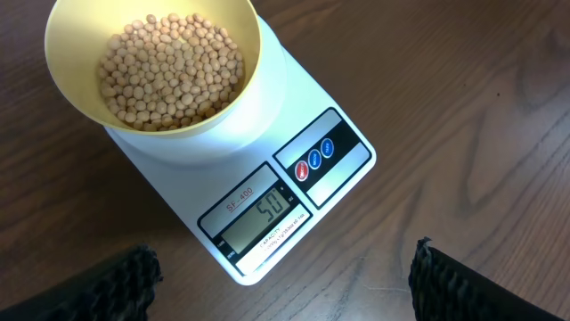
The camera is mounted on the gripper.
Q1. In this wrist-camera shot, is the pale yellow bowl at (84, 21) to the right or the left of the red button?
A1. left

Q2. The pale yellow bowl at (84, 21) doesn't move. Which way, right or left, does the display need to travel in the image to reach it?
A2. left

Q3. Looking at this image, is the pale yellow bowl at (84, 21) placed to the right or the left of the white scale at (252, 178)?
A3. left

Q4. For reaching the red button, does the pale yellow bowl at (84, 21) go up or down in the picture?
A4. down

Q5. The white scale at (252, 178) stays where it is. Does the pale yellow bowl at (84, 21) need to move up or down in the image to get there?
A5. down

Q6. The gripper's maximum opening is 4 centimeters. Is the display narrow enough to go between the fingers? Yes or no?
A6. yes

